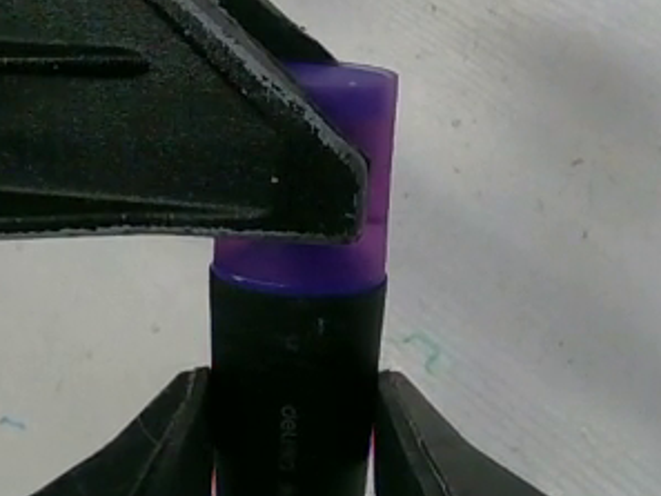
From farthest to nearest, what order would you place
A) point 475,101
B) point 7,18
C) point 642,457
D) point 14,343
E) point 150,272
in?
point 14,343
point 150,272
point 475,101
point 642,457
point 7,18

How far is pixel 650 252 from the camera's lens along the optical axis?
27.4 cm

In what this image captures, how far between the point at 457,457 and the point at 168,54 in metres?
0.060

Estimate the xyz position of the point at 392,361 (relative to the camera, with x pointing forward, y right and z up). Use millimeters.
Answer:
(310, 22, -40)

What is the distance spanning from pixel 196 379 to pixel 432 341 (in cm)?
17.8

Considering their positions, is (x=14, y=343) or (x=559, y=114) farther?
(x=14, y=343)

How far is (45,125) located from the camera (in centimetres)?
11.1

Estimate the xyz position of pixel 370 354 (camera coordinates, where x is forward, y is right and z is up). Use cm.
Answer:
(13.9, 0.6, -1.7)

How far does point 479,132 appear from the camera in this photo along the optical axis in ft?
0.989

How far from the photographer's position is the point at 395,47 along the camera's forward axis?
31.8 cm

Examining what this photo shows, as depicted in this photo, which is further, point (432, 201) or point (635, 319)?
point (432, 201)

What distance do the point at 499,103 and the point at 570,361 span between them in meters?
0.089

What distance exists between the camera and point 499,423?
292 millimetres

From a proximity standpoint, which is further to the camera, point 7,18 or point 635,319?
point 635,319

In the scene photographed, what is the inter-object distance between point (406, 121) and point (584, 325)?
0.308 feet

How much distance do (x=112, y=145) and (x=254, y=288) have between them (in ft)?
0.105

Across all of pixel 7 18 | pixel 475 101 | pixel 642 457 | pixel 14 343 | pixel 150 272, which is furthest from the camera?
pixel 14 343

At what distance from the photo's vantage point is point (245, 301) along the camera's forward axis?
132mm

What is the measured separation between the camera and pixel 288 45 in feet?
0.412

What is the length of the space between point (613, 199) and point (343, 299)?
174 millimetres

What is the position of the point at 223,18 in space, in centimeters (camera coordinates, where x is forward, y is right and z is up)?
(11.1, -1.4, 2.9)

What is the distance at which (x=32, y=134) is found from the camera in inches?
4.39

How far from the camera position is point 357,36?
325mm
